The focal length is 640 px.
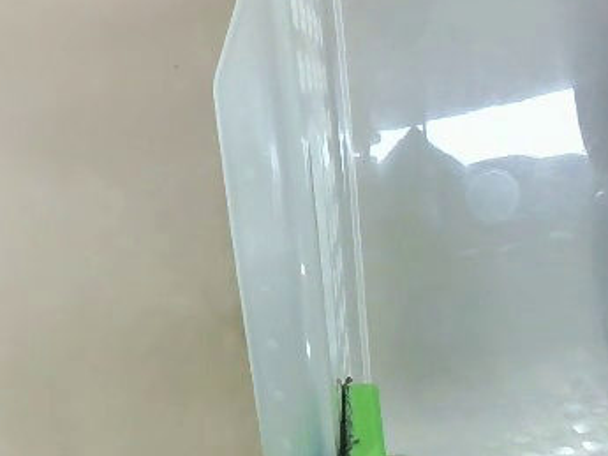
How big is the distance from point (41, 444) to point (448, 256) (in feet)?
0.53

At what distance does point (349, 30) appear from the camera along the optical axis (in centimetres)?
18.0

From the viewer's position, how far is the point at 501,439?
0.21m

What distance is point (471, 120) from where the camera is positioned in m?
0.18

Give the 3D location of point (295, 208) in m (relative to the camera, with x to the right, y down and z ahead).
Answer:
(-0.001, -0.003, 0.103)

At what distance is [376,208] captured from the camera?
18.7cm

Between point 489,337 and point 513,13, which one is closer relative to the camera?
point 513,13

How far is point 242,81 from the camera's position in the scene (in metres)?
0.09

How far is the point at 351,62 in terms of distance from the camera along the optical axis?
7.16 inches

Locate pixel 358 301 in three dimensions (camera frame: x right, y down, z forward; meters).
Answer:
(0.017, 0.023, 0.199)

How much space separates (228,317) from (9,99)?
9.9 cm

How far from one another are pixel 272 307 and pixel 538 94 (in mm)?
125

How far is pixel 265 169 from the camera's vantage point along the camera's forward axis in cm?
9.7

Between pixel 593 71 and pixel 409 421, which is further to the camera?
pixel 409 421

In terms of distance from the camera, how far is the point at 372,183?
0.608 feet

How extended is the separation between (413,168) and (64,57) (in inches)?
4.34

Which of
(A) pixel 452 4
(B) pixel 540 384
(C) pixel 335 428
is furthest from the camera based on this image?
(B) pixel 540 384

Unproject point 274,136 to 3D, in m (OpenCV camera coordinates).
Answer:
(-0.005, -0.014, 0.096)

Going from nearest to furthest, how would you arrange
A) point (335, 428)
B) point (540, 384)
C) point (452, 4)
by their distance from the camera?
point (335, 428) → point (452, 4) → point (540, 384)

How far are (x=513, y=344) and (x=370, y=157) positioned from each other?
0.253 feet

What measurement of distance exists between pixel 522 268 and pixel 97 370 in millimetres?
144

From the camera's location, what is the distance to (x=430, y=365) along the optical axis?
8.08 inches

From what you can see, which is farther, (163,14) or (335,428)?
(163,14)
